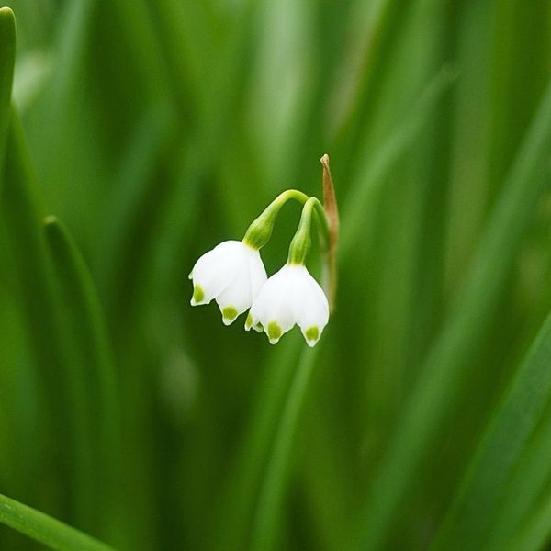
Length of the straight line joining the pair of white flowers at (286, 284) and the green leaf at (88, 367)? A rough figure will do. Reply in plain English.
My estimate is 6 cm.
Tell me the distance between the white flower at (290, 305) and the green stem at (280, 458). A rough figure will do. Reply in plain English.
roughly 5 cm
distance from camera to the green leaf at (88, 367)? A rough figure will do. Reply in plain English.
It's roughly 30 cm from the lens.
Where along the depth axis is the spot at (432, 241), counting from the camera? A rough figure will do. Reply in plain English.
I'd estimate 38 cm.
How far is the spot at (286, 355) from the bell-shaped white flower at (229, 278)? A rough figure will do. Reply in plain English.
Approximately 6 cm.
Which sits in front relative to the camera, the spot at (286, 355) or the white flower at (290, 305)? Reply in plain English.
Should be the white flower at (290, 305).
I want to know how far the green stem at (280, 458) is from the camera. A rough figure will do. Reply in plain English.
About 29 cm.
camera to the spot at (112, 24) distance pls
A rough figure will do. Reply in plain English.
Depth: 38 cm.
